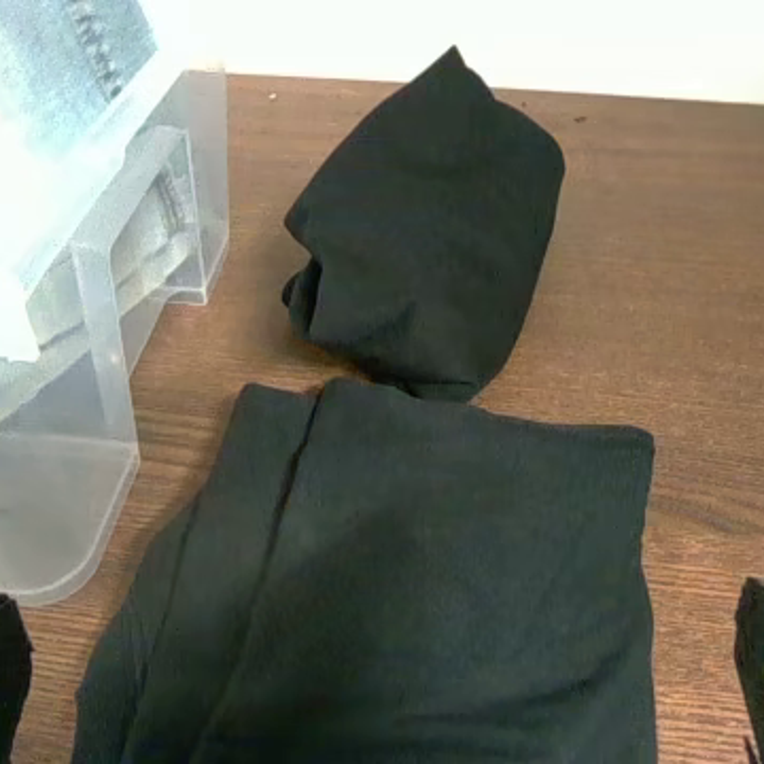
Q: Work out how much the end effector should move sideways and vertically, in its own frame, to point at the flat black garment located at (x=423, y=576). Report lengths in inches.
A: right 0.9, then down 3.3
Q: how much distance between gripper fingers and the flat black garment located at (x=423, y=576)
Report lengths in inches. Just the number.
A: 5.5
